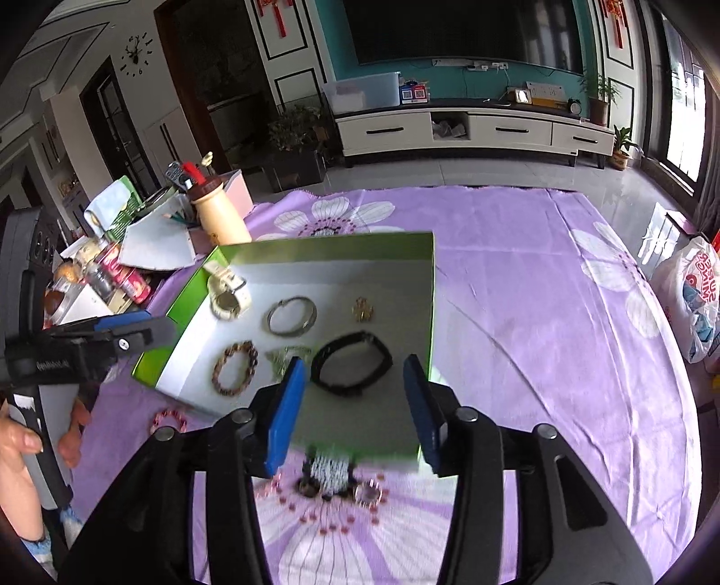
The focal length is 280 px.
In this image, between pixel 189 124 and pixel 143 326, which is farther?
pixel 189 124

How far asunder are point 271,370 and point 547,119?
1.995 meters

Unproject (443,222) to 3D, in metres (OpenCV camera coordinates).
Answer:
(0.131, -0.105, 0.391)

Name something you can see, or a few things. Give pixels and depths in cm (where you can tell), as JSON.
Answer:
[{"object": "purple flowered cloth", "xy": [540, 315], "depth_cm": 24.5}, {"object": "silver bangle", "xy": [291, 316]}, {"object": "yellow bottle", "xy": [220, 216], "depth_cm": 39.6}, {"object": "green box", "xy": [423, 252], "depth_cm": 27.4}, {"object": "small ring", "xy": [369, 493]}, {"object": "brown bead bracelet", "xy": [235, 368]}]

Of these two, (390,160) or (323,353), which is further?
(390,160)

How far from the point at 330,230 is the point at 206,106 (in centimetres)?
275.5

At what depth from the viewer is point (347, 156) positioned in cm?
172.5

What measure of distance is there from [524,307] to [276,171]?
178.7 cm

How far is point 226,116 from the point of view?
2423 millimetres

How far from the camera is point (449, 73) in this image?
137.2 centimetres

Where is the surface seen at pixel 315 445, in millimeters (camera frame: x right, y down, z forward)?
(-23, 88, 141)

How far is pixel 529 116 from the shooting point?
122.1 centimetres

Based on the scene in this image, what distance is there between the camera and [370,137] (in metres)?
1.581

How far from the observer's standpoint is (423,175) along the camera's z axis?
1512 mm

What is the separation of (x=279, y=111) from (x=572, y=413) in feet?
7.585

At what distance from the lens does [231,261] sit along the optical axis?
34.6cm

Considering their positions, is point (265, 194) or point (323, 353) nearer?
point (323, 353)

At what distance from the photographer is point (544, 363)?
0.209 metres
